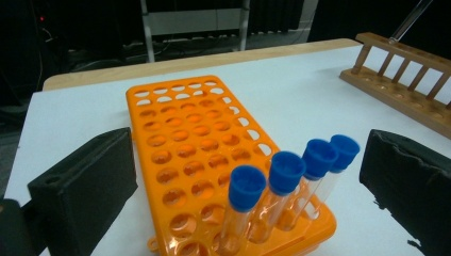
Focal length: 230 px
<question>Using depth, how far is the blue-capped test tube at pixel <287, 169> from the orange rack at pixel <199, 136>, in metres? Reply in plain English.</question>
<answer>Measured in 3D, the distance from the blue-capped test tube at pixel <287, 169> to the orange rack at pixel <199, 136> is 0.130 metres.</answer>
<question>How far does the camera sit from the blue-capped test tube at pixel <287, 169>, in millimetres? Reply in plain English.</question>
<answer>The blue-capped test tube at pixel <287, 169> sits 112 millimetres from the camera.</answer>
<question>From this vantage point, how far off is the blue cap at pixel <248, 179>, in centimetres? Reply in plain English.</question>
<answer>The blue cap at pixel <248, 179> lies at roughly 10.8 centimetres from the camera.</answer>
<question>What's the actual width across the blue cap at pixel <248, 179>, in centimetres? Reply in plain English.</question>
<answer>The estimated width of the blue cap at pixel <248, 179> is 1.5 centimetres.</answer>
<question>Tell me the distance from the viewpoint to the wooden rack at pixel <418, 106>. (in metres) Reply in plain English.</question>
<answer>The wooden rack at pixel <418, 106> is at a depth of 0.366 metres.</answer>
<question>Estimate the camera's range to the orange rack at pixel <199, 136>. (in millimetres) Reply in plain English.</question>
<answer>Looking through the camera, the orange rack at pixel <199, 136> is about 229 millimetres away.</answer>
